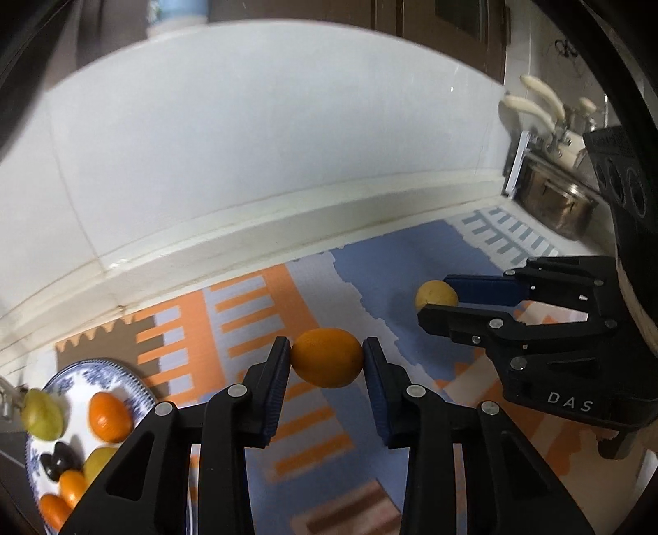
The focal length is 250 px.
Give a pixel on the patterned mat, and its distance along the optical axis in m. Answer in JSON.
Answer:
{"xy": [411, 268], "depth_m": 0.262}

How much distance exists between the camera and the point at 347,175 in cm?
27.8

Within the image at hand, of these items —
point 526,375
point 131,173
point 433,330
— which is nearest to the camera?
point 526,375

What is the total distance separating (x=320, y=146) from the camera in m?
0.238

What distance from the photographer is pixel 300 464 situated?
127mm

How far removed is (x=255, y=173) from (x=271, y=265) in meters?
0.096

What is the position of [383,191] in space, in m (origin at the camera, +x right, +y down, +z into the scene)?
(0.073, -0.112, 0.303)

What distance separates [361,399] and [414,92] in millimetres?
332

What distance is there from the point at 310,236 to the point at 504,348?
0.237m

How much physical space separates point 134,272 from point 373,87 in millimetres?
317

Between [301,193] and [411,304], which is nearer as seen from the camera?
[411,304]

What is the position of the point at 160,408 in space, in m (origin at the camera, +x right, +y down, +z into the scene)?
(-0.053, 0.042, 0.061)

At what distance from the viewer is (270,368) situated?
0.091 metres

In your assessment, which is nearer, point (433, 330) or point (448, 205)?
point (433, 330)

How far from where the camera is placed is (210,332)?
19.9cm

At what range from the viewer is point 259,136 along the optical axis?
0.662ft

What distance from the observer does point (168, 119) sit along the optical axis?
5.88 inches

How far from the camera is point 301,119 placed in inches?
8.21
